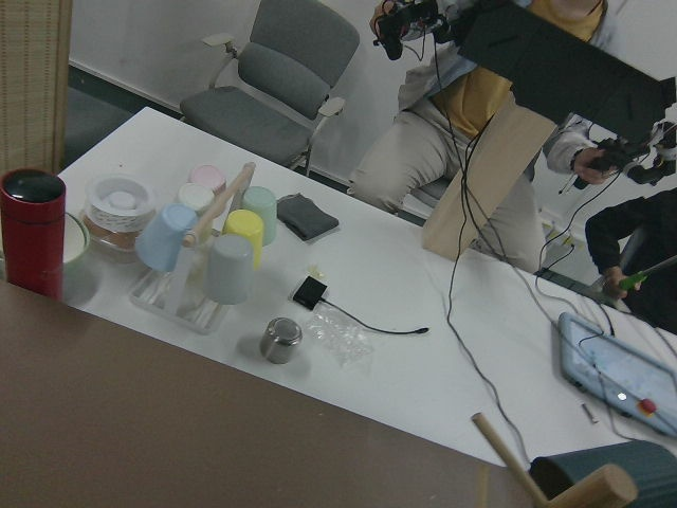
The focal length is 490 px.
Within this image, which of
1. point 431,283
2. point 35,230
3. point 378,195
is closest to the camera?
point 35,230

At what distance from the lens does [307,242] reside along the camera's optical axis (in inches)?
40.57

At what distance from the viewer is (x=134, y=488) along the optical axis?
46.4cm

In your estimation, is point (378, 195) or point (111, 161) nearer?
point (111, 161)

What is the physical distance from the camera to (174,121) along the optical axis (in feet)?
3.896

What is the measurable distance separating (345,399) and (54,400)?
420mm

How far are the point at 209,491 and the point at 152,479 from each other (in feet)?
0.185

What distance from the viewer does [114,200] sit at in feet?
2.579

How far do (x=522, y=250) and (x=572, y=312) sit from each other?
20.7 cm

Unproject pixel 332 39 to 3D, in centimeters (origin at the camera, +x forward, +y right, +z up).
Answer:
(205.9, -2.7, 90.9)

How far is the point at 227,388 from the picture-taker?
22.92 inches

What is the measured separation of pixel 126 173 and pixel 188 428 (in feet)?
2.065

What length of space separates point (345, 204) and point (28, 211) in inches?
29.83

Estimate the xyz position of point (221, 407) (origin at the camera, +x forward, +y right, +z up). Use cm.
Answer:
(56.1, -13.4, -17.2)

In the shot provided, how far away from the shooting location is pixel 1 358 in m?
0.503

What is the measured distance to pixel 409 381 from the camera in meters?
0.856

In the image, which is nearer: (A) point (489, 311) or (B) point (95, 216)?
(B) point (95, 216)

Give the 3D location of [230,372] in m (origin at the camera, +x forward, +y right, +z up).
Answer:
(0.599, -0.133, -0.140)

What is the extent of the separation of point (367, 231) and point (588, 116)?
509 millimetres

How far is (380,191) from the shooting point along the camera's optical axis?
1281mm

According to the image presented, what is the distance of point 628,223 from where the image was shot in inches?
67.62

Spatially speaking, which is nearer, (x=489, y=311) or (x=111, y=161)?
(x=111, y=161)

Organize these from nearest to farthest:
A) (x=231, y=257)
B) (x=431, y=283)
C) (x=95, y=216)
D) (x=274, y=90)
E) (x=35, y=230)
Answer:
(x=35, y=230) < (x=231, y=257) < (x=95, y=216) < (x=431, y=283) < (x=274, y=90)
